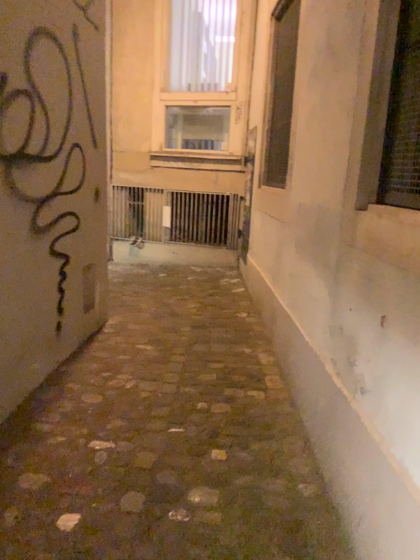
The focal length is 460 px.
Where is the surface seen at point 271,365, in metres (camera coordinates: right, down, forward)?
(0.35, 0.52, 2.64)

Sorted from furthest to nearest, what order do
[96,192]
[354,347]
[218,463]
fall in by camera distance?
[96,192] > [218,463] > [354,347]

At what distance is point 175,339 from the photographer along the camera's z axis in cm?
298

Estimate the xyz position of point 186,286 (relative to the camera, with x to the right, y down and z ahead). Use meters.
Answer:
(-0.21, 0.11, 4.17)

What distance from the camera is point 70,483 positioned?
170cm

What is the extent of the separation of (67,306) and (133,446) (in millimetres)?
1033

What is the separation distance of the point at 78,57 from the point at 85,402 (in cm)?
184

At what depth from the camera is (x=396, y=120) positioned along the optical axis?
1.40m

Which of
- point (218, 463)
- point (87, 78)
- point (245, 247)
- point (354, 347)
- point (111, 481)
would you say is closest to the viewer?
point (354, 347)

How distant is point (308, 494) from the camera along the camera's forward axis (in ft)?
5.54

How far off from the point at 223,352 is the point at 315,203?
1181mm

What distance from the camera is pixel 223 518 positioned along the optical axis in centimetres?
158

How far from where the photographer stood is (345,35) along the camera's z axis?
167 cm

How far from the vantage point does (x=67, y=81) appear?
8.00ft

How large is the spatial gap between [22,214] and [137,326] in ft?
4.28

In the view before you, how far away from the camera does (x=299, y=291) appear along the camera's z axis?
7.19ft

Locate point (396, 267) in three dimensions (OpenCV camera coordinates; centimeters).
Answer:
(50, -2, 124)

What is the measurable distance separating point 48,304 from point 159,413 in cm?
83

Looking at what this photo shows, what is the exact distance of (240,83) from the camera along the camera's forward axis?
459cm

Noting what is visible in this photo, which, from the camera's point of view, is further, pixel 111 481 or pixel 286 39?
pixel 286 39

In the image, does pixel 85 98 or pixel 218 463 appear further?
pixel 85 98

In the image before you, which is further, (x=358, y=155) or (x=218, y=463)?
(x=218, y=463)

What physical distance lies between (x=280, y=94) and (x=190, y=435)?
7.55 ft
